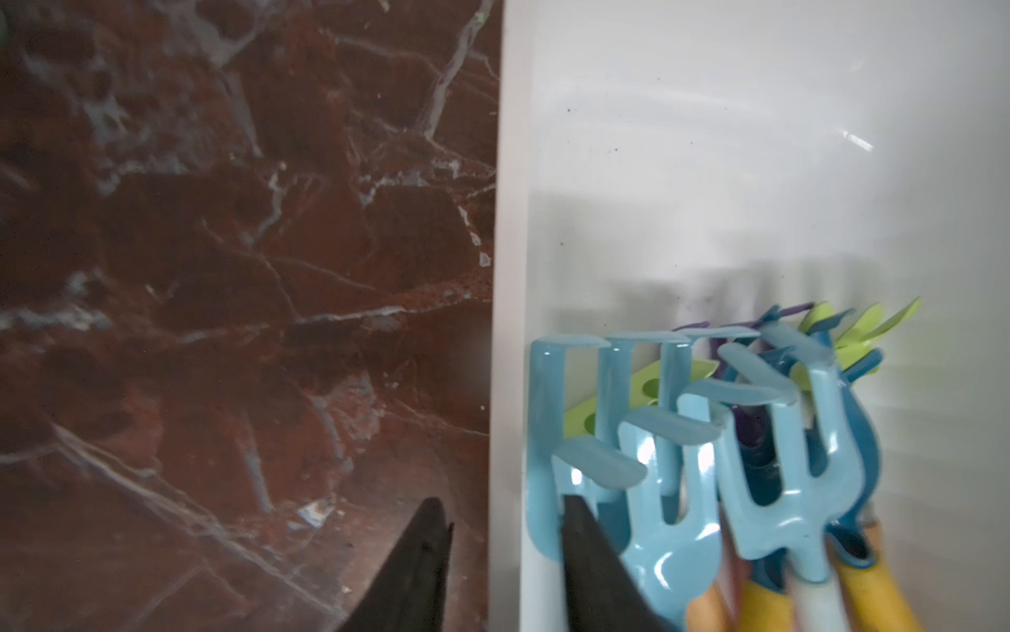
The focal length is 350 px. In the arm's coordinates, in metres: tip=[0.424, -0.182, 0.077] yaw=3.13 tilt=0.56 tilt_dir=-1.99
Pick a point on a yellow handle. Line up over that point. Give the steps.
Yellow handle: pixel (766, 609)
Spot straight below the gripper: (503, 514)
Gap right in the image ≈ 0.122 m
Gap up in the image ≈ -0.065 m
Image right, in the arm's axes = (cos(yaw), sin(yaw)) = (cos(3.13), sin(3.13)) = (-1.000, 0.012)
Image up, in the arm's axes = (-sin(yaw), cos(yaw)) = (-0.012, -1.000)
Move = gap right * image right + gap up * image up = 0.122 * (-1.000, 0.012) + (-0.065) * (-0.012, -1.000) = (-0.121, 0.066) m
Target = tip + move = (0.424, -0.182) + (-0.121, 0.066) = (0.303, -0.116) m
Length of the move = sqrt((-0.121)^2 + 0.066^2) = 0.138 m
Already lined up (within 0.02 m)? 0.138 >= 0.02, so no
